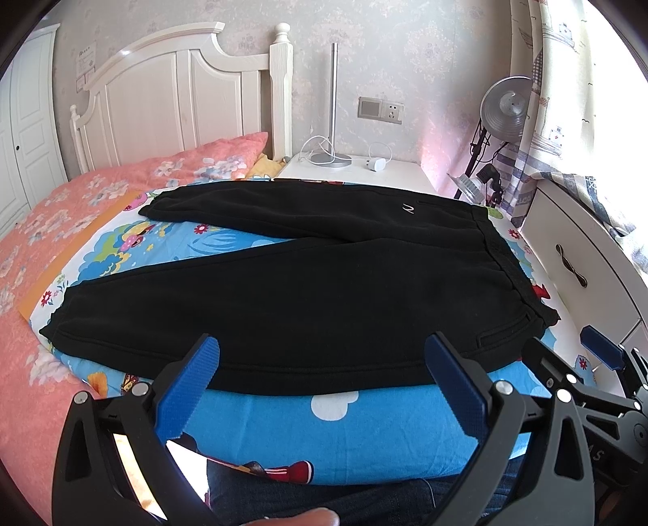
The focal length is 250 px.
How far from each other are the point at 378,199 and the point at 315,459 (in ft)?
1.561

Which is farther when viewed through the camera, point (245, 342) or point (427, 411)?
point (245, 342)

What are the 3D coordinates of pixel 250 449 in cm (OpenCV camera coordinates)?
(-7.0, 17.5, 18.5)

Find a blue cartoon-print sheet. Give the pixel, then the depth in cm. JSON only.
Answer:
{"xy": [324, 429], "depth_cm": 20.7}

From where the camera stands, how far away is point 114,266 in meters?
0.385

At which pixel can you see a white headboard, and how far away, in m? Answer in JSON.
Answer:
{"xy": [177, 101], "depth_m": 0.797}

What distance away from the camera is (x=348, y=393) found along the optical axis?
23.7 centimetres

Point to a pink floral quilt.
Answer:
(48, 226)

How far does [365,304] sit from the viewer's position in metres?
0.309

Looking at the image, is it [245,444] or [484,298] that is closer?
[245,444]

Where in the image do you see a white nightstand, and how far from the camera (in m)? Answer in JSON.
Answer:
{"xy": [357, 173], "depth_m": 0.790}

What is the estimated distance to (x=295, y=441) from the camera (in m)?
0.196

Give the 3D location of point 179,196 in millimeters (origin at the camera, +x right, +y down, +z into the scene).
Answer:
(-388, -187, 575)

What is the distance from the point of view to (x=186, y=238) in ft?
1.430

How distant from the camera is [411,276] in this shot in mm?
340

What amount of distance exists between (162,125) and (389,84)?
3.385 feet

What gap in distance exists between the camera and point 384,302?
30.9 cm

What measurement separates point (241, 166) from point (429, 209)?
57.7 centimetres

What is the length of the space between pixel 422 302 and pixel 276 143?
0.862 meters

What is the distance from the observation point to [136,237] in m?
0.463
